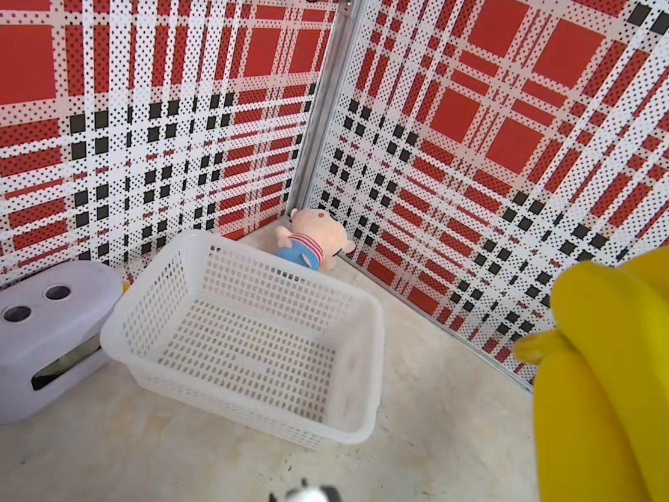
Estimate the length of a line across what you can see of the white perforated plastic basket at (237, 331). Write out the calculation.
Real size ~ 35.9 cm
Opposite edges: (127, 291), (380, 384)
Size in the image = sqrt((380 - 127)**2 + (384 - 291)**2) = 270 px
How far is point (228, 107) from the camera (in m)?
0.670
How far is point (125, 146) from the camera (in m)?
0.555
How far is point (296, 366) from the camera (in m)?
0.656
